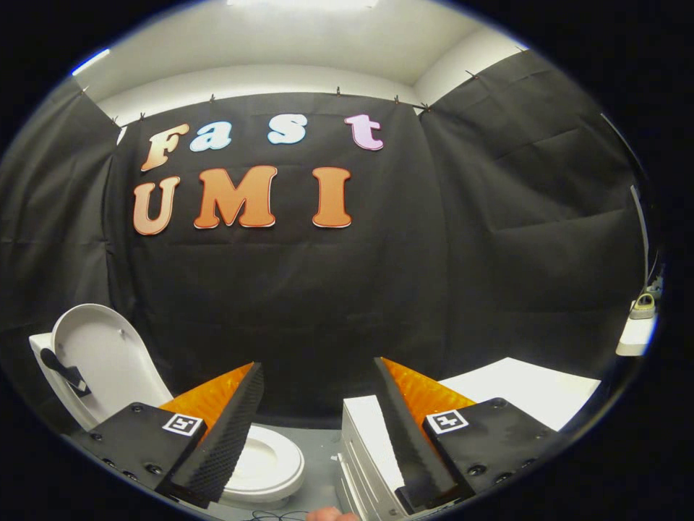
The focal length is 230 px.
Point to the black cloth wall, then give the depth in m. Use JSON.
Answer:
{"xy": [284, 305], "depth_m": 1.036}

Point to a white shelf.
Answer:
(635, 336)

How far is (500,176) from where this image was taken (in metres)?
0.840

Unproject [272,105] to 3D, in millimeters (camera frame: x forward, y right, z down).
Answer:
(1092, -426, -1135)

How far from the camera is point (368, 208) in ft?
3.635

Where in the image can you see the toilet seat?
[267, 463]

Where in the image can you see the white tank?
(41, 348)

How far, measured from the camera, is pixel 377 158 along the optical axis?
1.143m

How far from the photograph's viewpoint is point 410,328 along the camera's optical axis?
1085 millimetres

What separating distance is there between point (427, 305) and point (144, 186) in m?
1.832

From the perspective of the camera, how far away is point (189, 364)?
981 mm

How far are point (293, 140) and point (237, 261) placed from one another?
80.3 cm

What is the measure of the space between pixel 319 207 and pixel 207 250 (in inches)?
24.00

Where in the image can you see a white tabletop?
(523,391)

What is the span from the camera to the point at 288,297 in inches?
40.88

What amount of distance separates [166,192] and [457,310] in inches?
69.25

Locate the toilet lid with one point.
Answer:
(101,357)

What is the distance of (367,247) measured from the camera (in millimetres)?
1090

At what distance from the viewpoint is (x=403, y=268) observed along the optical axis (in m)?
1.100

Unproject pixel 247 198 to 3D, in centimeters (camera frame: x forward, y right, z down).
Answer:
(104.1, -48.4, -35.6)
